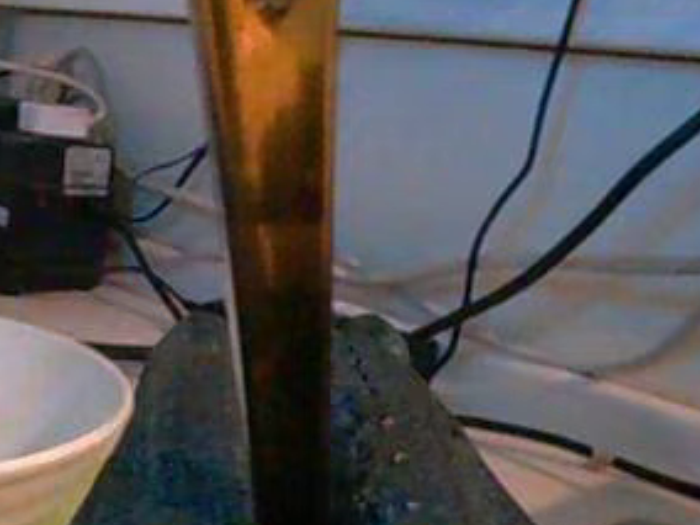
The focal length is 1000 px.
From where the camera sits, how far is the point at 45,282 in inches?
25.45

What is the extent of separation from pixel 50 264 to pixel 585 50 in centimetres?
36.3

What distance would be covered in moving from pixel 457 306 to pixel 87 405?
0.937 ft

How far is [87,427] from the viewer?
10.96 inches

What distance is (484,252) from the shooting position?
531mm

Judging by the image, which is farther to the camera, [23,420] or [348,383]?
[23,420]

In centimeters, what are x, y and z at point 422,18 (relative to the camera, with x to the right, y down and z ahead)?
(3.7, -13.1, 54.5)

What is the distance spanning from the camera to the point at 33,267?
2.089 feet

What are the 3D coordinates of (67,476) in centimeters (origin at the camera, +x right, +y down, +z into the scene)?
(-7.0, 5.4, 23.9)

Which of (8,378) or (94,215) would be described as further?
(94,215)

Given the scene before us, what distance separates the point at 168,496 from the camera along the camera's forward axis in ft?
0.216

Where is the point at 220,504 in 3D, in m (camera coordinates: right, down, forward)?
(-0.009, 0.016, 0.066)

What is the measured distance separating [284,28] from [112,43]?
2.327 ft

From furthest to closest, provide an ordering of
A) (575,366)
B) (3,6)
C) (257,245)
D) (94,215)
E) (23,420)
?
(3,6) > (94,215) > (575,366) > (23,420) > (257,245)

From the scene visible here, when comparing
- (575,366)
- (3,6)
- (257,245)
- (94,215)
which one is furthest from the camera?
(3,6)

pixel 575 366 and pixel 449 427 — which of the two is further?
pixel 575 366

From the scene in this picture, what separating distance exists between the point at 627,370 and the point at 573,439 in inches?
1.69

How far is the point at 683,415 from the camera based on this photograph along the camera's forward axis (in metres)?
0.480

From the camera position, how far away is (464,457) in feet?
0.242

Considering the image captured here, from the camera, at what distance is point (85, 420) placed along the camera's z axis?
283 mm

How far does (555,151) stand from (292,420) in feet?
1.506

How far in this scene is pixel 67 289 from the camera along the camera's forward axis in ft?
2.179

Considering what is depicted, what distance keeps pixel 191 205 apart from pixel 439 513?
622mm
